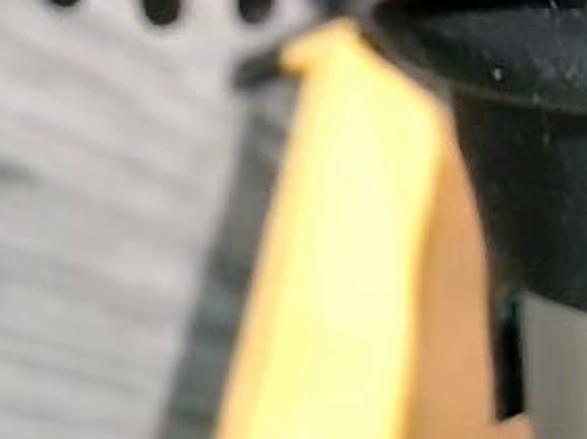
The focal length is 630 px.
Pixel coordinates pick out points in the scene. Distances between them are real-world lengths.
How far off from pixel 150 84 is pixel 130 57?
0.040 m

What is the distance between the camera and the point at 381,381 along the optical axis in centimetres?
62.1

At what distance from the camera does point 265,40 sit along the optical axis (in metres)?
0.843

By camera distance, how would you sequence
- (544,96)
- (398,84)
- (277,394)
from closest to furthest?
1. (544,96)
2. (277,394)
3. (398,84)

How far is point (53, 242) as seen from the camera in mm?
613

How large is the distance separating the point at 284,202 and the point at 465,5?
55.3cm

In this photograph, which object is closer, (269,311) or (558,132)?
(558,132)

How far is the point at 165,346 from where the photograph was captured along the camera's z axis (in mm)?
695

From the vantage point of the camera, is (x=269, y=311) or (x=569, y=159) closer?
(x=569, y=159)

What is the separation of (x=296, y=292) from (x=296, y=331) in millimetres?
33

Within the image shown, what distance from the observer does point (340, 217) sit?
2.019 feet

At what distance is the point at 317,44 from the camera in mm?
665

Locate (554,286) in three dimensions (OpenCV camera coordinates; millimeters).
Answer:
(24, 6, 68)

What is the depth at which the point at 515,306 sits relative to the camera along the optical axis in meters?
0.074

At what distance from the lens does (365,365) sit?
610 mm

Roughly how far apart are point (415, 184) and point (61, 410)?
1.369 feet

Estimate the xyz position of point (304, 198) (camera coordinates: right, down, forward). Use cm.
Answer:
(0.9, -2.1, 60.2)

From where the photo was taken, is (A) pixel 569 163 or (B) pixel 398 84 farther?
(B) pixel 398 84

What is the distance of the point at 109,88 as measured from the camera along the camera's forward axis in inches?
26.35

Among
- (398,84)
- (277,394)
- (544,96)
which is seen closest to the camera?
(544,96)

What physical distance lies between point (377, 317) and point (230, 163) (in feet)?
0.873

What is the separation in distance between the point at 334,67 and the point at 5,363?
0.425 meters

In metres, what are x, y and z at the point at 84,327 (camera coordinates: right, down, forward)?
(-0.211, 0.109, 0.631)
